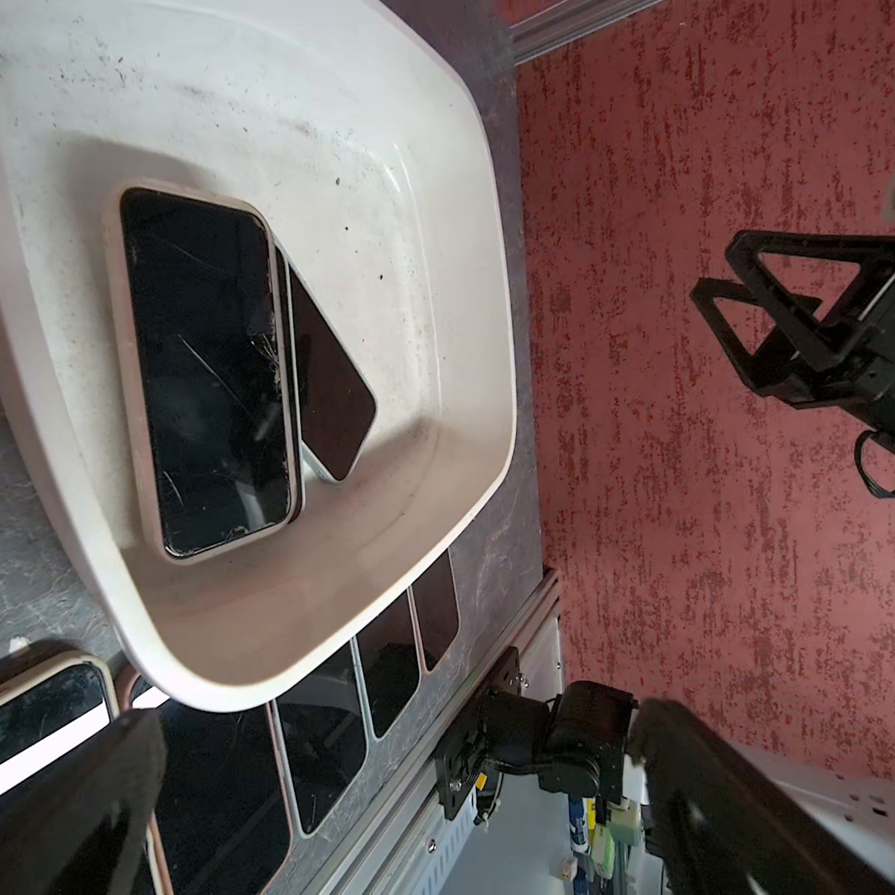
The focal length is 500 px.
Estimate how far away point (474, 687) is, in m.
0.534
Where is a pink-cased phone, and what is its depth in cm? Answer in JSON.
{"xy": [206, 371], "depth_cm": 23.2}
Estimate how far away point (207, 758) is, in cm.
25.0
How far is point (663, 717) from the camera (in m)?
0.090
